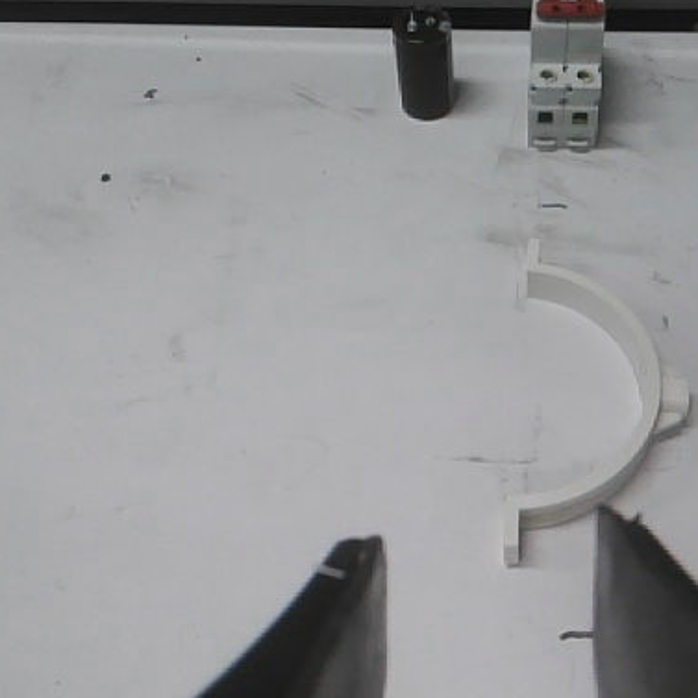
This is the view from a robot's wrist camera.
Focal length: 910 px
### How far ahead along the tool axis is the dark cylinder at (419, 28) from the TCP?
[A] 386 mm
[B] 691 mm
A

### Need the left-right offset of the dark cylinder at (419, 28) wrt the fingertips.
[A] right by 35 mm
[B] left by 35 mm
B

